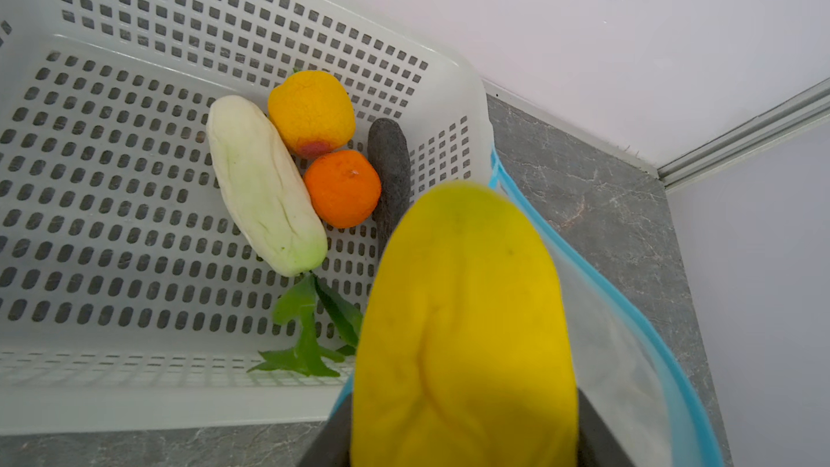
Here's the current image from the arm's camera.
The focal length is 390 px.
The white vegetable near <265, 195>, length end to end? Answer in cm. 13 cm
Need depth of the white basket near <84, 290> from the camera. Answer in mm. 233 mm
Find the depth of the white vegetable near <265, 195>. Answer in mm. 267 mm
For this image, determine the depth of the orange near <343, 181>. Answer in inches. 12 in
